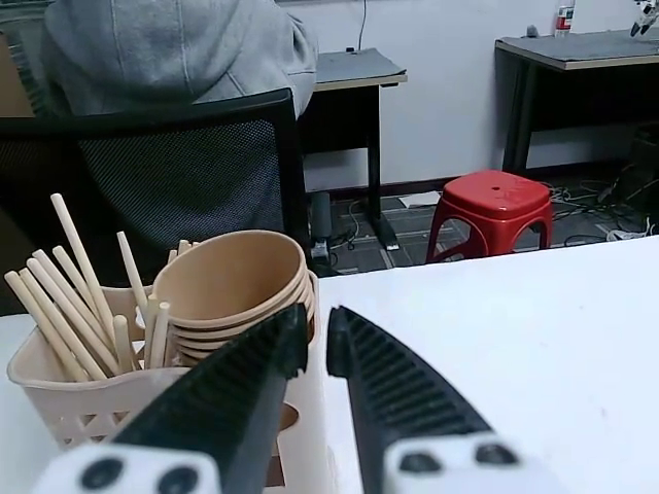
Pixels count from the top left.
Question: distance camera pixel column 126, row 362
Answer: Roughly 24.8 centimeters

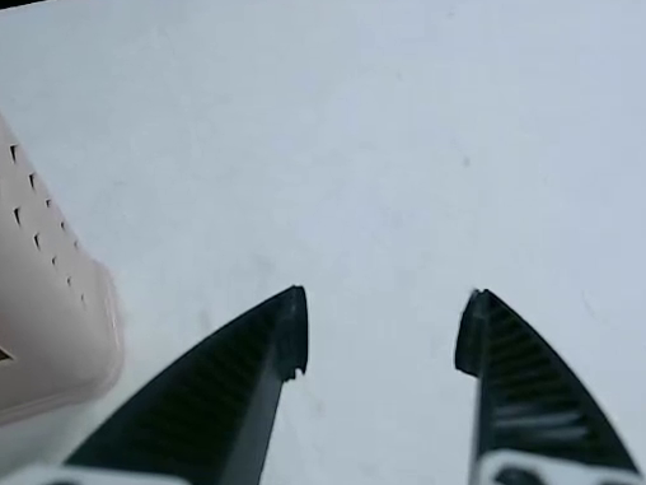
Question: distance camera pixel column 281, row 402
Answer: Roughly 26.7 centimeters

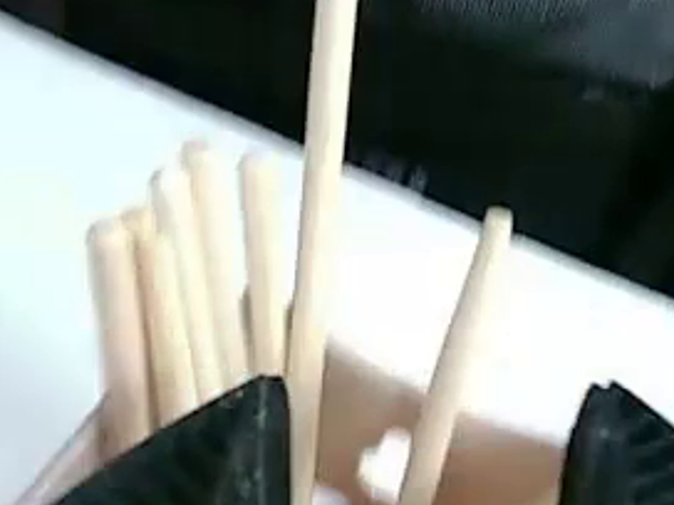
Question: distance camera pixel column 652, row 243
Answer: Roughly 69.7 centimeters

